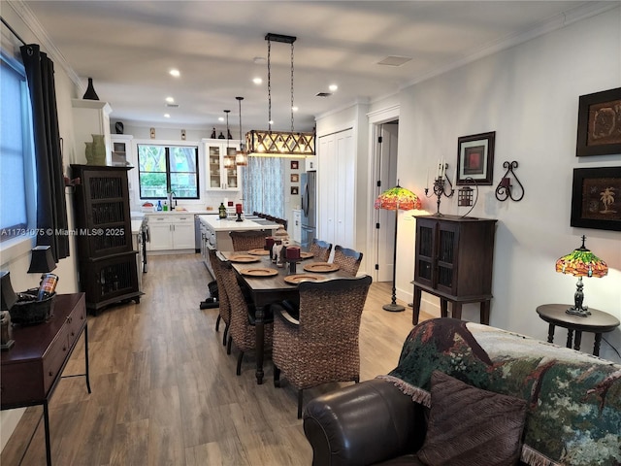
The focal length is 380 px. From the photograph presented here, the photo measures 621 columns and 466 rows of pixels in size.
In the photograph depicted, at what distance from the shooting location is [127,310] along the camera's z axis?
4625mm

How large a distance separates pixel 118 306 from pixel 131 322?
69 centimetres

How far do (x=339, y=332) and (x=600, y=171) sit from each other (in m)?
2.12

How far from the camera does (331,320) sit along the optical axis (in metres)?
2.49

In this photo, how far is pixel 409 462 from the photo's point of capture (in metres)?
1.45

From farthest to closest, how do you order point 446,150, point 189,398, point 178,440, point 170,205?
point 170,205
point 446,150
point 189,398
point 178,440

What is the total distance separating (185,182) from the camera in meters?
8.62

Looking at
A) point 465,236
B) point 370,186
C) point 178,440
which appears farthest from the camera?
point 370,186

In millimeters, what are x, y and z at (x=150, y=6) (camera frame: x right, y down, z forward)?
(-1123, -1593, 2684)

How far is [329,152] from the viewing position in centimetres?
669

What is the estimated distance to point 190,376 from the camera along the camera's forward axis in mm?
3035

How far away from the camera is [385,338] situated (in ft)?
12.6

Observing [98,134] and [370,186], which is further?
[370,186]

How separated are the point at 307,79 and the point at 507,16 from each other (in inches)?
90.7

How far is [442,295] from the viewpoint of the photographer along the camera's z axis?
3.62 meters

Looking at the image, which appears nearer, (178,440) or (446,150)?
(178,440)

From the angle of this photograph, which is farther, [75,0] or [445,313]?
[445,313]

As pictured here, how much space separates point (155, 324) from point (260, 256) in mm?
1413

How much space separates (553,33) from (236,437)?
3.68 m

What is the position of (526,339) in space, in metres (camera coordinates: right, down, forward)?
(0.92, 0.45, 1.62)

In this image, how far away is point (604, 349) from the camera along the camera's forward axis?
268 cm

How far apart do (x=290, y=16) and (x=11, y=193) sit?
2367 mm

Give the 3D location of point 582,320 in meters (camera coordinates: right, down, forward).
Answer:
(1.76, 0.57, 2.47)
